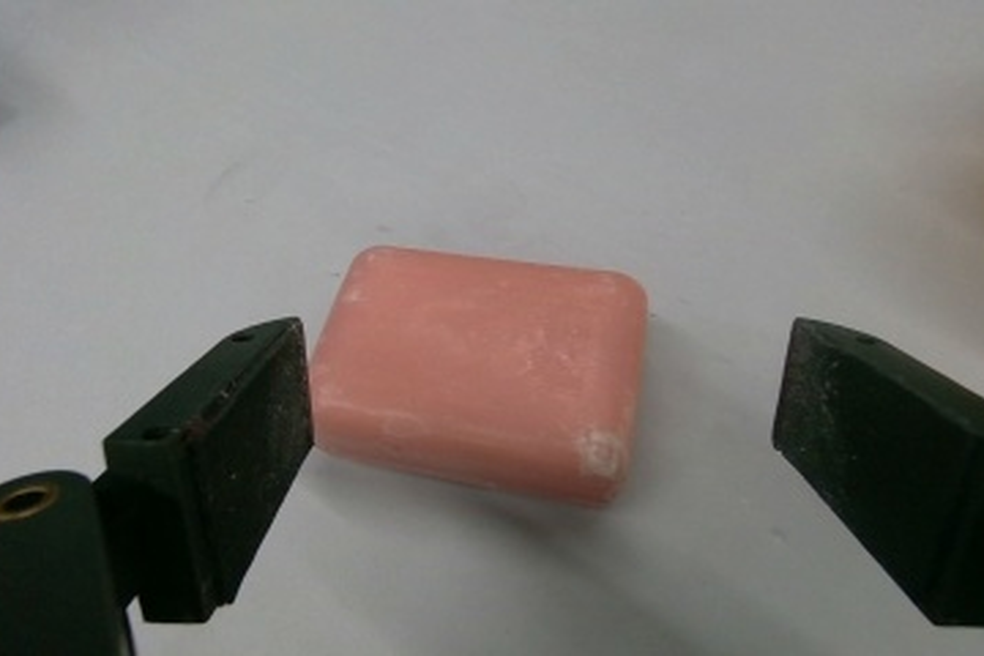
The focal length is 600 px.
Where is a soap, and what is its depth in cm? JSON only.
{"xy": [485, 362], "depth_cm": 13.3}
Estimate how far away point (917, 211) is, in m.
0.176
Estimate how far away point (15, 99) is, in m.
0.263
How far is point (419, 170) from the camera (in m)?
0.208
